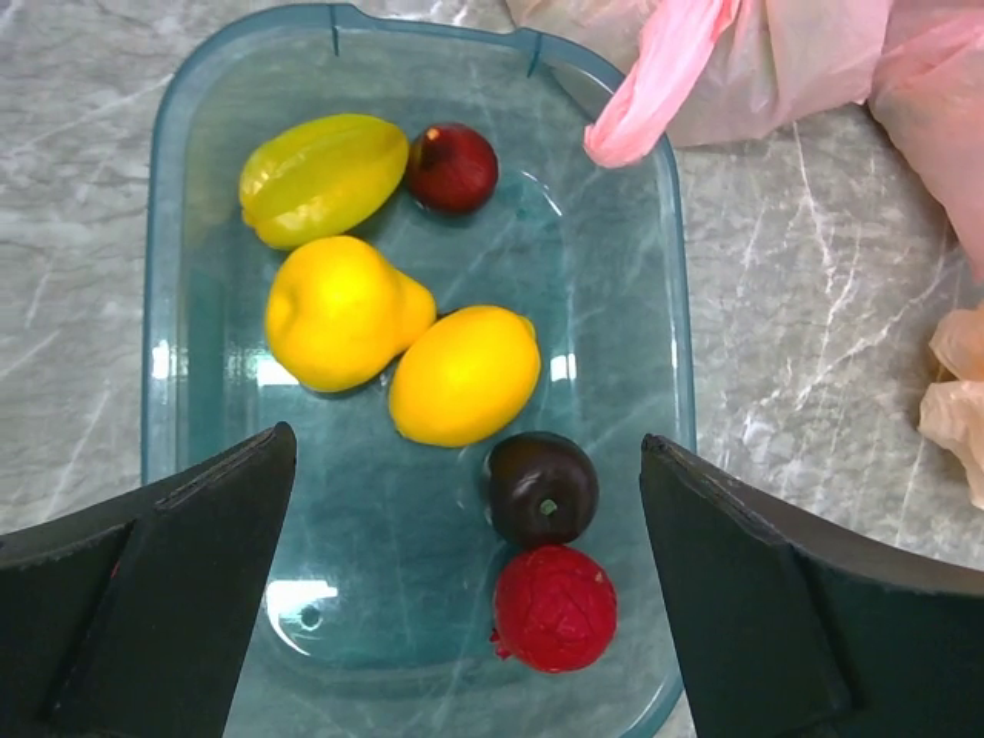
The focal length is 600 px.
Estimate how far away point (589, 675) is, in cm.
36.7
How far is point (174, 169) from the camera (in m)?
0.26
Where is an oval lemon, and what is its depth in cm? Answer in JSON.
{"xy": [465, 374], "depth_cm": 29.7}
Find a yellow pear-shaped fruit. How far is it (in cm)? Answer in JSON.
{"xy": [335, 312], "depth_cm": 27.8}
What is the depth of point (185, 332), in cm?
27.0
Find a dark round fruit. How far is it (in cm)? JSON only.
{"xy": [541, 488], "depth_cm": 30.6}
